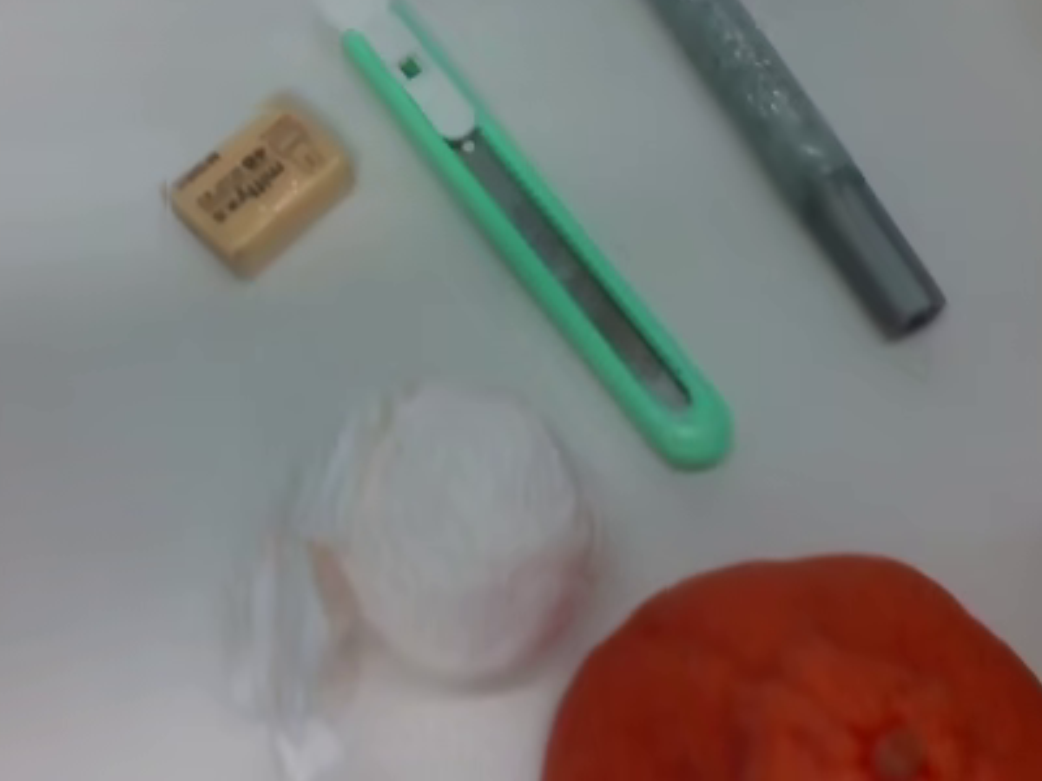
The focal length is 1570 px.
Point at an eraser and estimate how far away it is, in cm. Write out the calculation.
Location: (282, 170)
Opposite edges: (204, 239), (327, 128)
Apparent size = sqrt((327 - 204)^2 + (239 - 128)^2) = 166 px
Actual size: about 3.4 cm
Distance = focal length * actual size / apparent size = 1570 * 3.4 / 166 = 32.2 cm
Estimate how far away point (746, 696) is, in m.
0.218
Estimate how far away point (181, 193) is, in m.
0.311
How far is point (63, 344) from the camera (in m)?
0.309
